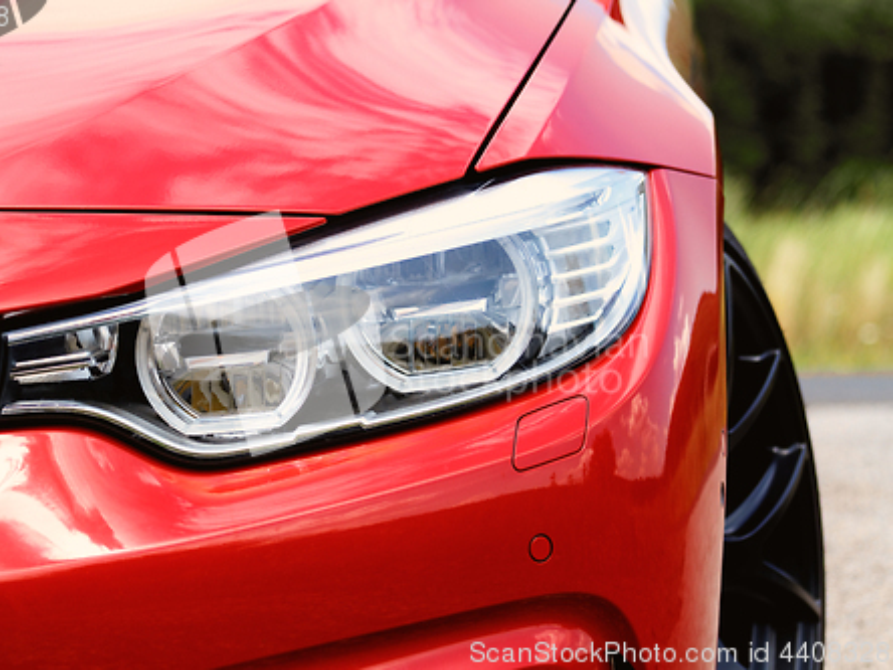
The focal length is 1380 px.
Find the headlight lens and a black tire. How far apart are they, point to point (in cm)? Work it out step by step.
Headlight lens: at (361, 318), depth: about 105.1 cm
Black tire: at (767, 491), depth: about 156.0 cm
Difference across the image: about 48.7 cm
Depth difference = 156.0 - 105.1 = 50.9 cm
Distance = sqrt(difference across the image^2 + depth difference^2) = sqrt(48.7^2 + 50.9^2) = 70.4 cm
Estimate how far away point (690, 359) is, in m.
1.080
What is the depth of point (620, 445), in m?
1.034
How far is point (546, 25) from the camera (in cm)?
119.5
